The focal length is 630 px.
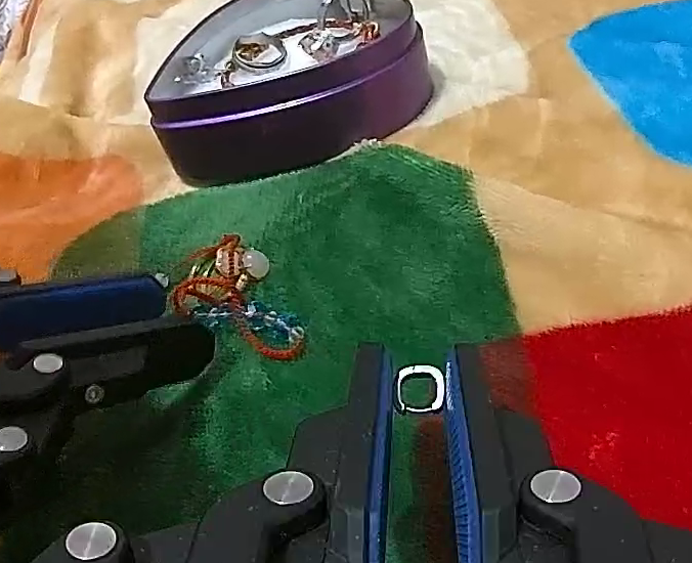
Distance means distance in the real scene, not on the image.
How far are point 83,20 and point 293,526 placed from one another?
0.340 m

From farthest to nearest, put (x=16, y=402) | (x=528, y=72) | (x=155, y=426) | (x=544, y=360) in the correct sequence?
1. (x=528, y=72)
2. (x=155, y=426)
3. (x=544, y=360)
4. (x=16, y=402)

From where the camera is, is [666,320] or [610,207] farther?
[610,207]

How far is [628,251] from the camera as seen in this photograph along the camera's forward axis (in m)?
0.143

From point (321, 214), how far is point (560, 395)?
93mm

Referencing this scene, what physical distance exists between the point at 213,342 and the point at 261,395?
0.062 ft

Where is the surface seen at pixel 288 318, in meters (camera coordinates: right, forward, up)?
(-0.016, 0.175, -0.010)

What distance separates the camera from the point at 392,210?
181 millimetres

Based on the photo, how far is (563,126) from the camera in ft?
0.608

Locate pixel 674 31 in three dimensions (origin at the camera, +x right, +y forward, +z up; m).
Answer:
(0.121, 0.198, 0.091)

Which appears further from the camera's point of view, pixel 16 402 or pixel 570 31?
pixel 570 31

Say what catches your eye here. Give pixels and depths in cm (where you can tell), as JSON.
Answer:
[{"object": "small silver ring", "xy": [420, 388]}, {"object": "purple heart-shaped tin", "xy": [305, 117], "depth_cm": 19.9}]

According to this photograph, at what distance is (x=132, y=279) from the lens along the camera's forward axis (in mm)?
177

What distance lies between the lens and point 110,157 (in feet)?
0.824

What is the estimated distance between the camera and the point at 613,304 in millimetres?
140

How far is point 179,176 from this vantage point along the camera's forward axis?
233 mm

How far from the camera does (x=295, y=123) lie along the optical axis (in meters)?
0.200

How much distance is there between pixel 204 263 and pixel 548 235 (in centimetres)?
10.7
